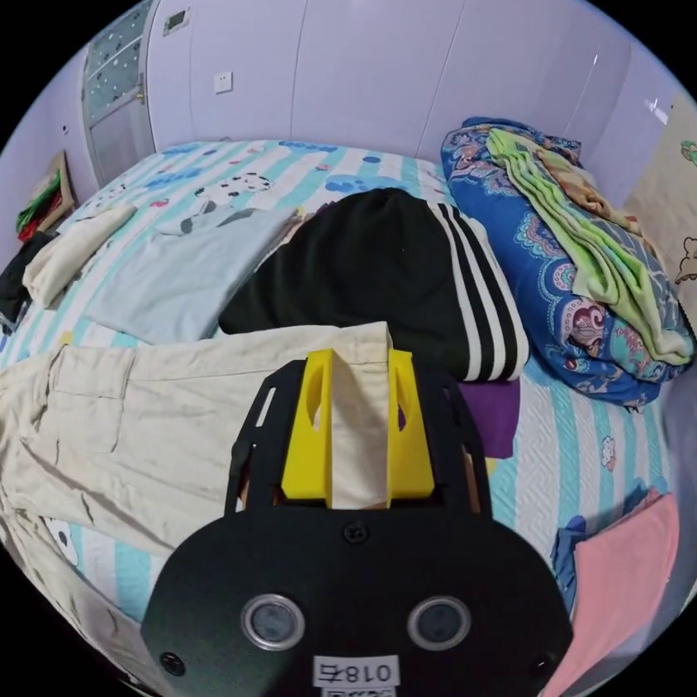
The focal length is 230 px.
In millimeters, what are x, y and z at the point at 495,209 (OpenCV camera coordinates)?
(327, -319, 409)

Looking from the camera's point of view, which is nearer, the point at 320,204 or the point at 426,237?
the point at 426,237

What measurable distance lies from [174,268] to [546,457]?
694 mm

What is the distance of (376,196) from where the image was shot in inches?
14.44

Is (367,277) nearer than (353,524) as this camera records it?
No

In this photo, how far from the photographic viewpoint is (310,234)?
12.42 inches

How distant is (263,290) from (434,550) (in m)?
0.287

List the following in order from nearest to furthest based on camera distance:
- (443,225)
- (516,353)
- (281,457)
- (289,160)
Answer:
1. (281,457)
2. (516,353)
3. (443,225)
4. (289,160)

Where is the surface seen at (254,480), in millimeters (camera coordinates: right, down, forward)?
(-29, 39, 61)

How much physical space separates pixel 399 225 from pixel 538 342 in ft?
0.983

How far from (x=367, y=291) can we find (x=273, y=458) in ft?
0.726

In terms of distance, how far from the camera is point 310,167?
0.613 m

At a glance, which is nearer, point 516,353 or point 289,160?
point 516,353

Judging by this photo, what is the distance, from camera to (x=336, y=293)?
0.257 m

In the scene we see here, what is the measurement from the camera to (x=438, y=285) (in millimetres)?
257

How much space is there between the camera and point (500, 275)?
9.92 inches

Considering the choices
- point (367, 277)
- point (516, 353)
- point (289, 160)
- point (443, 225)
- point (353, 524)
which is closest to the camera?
point (353, 524)

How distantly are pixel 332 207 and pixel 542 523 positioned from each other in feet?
1.994

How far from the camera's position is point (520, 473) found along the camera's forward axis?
0.243 m

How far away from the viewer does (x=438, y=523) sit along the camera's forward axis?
4.4 centimetres

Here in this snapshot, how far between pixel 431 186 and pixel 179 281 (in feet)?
2.432

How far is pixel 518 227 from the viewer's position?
0.343 metres

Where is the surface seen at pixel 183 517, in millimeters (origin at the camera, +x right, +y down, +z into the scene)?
(-185, 182, 178)
